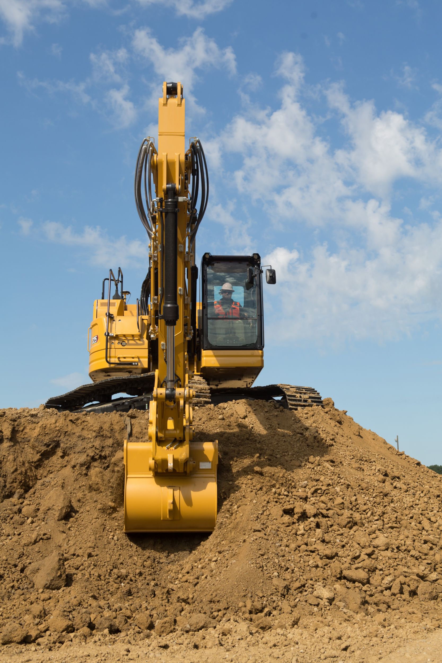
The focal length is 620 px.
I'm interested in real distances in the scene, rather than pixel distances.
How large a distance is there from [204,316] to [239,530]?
12.4ft

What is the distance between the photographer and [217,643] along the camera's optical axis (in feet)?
19.5

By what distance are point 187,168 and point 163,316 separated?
199cm

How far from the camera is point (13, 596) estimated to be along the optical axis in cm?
682

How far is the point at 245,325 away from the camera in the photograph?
10.3 m

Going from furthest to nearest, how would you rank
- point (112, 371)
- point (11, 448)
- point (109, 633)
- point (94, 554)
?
point (112, 371), point (11, 448), point (94, 554), point (109, 633)

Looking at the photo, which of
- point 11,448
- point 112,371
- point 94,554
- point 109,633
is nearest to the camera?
point 109,633

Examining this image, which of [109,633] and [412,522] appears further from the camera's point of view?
[412,522]

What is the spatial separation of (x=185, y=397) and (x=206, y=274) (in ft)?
12.1

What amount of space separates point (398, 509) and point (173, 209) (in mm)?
5081

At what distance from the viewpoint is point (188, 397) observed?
7316 millimetres

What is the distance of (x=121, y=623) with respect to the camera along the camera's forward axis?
639 cm

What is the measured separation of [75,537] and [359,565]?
3.45 metres

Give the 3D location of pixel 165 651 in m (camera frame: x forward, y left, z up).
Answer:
(5.88, 0.53, -3.01)

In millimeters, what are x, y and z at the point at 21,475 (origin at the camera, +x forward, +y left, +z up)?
(8773, 2798, -2018)

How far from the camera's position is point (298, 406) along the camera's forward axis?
11250 millimetres

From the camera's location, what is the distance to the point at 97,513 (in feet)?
26.5

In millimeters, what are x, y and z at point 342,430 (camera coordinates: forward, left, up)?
(10617, -2065, -1689)

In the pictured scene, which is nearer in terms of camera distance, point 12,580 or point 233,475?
point 12,580

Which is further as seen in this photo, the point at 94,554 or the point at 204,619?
the point at 94,554

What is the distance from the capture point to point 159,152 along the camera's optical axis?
7703mm

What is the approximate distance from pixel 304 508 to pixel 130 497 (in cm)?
220

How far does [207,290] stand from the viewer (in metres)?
10.5
